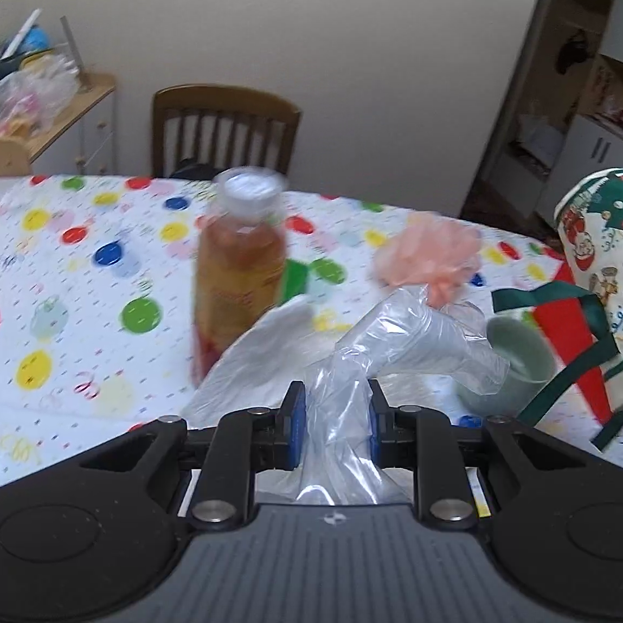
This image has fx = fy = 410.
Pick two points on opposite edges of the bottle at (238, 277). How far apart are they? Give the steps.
Real size ~ 5.6 cm
Opposite edges: (195, 272), (280, 282)
Size in the image = sqrt((280 - 195)**2 + (282 - 272)**2) = 86 px
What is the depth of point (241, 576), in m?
0.044
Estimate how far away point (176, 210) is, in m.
0.531
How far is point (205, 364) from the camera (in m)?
0.298
